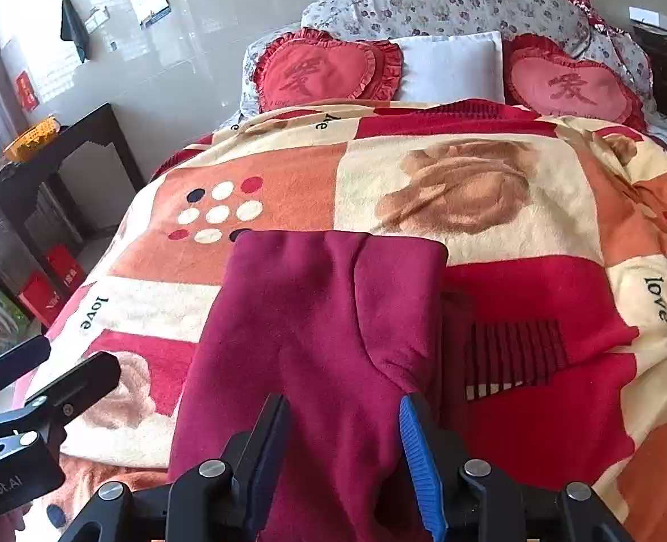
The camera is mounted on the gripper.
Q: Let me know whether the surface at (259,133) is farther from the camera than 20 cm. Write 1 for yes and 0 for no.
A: 1
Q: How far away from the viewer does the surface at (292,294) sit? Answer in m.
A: The surface at (292,294) sits about 0.258 m away.
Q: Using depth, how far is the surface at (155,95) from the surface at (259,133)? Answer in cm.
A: It's about 129.8 cm.
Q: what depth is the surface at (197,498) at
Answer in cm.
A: The depth is 6.0 cm.
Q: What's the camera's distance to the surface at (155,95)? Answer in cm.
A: Depth: 139.4 cm.
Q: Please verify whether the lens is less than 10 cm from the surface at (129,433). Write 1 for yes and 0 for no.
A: 0
